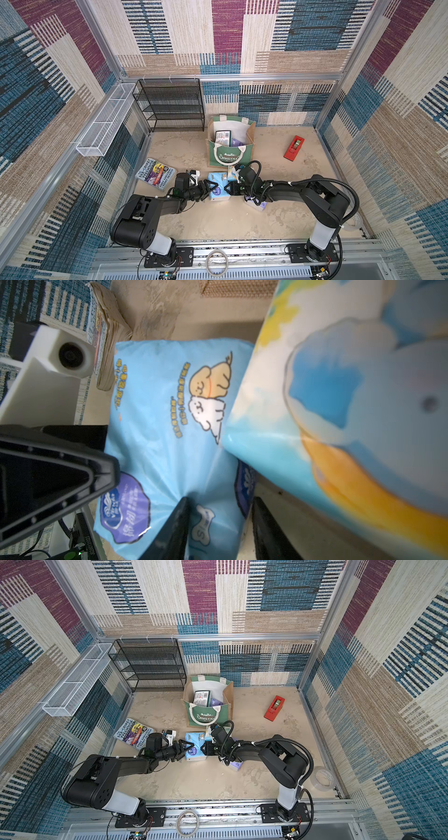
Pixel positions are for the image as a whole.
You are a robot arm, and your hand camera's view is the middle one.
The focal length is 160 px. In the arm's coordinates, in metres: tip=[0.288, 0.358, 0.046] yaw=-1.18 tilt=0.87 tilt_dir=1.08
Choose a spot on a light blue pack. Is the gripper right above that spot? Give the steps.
Light blue pack: pixel (170, 426)
Spot straight below the gripper: (222, 508)
Offset right in the picture ≈ -0.016 m
Offset up in the picture ≈ 0.045 m
Picture right, in the arm's axes = (cos(yaw), sin(yaw)) = (cos(-1.18), sin(-1.18)) = (0.381, -0.925)
Picture up, in the arm's axes = (-sin(yaw), cos(yaw)) = (0.925, 0.381)
Move = offset right × picture right + offset up × picture up = -0.016 × (0.381, -0.925) + 0.045 × (0.925, 0.381) = (0.036, 0.032) m
New position = tip + move = (0.288, 0.358) + (0.036, 0.032) = (0.324, 0.390) m
Length of the move = √(0.036² + 0.032²) = 0.048 m
Lined up (within 0.02 m)? 0.048 ≥ 0.02, so no
